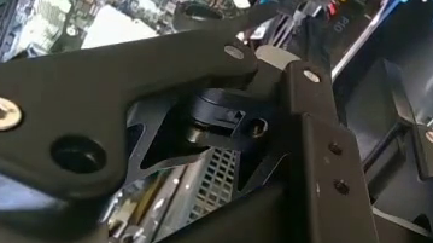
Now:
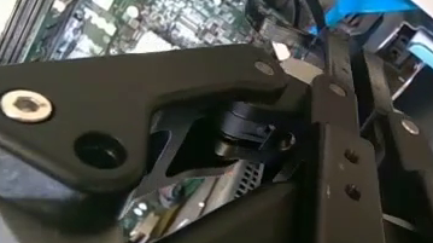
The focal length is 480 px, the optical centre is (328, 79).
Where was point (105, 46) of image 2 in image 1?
[61, 25]
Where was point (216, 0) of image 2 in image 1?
out of view
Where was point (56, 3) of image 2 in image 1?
out of view
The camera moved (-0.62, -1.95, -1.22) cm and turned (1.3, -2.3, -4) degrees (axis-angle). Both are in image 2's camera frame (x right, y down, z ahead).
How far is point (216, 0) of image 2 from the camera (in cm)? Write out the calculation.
Match in image 1: out of view, so can't triangulate
Depth by eye ≈ 32.9 cm
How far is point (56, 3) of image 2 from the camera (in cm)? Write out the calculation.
Match in image 1: out of view, so can't triangulate
Depth by eye ≈ 33.4 cm
